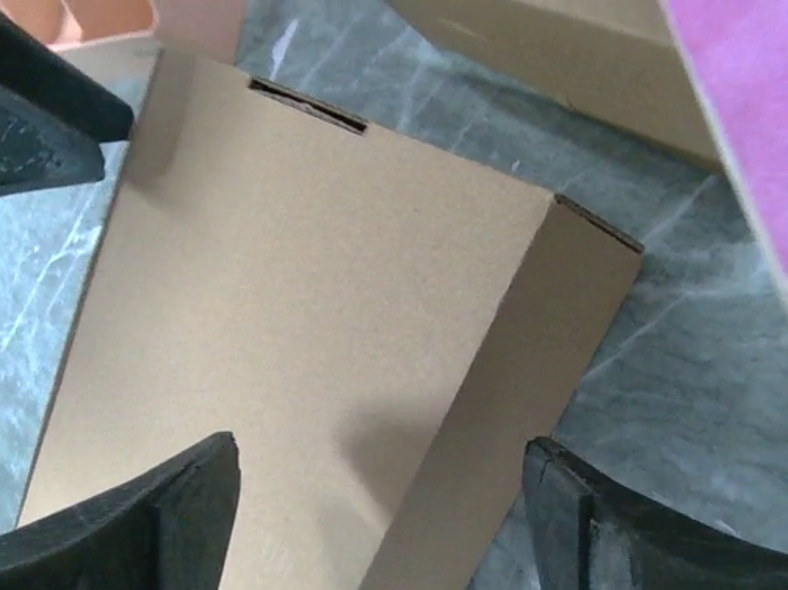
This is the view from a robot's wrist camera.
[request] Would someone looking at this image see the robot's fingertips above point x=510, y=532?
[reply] Yes.
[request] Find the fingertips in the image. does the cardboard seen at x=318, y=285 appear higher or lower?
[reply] Higher.
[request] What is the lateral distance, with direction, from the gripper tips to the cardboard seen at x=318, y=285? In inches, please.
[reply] 0.8 in left.
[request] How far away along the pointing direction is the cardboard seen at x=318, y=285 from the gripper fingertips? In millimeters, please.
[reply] ~45 mm.
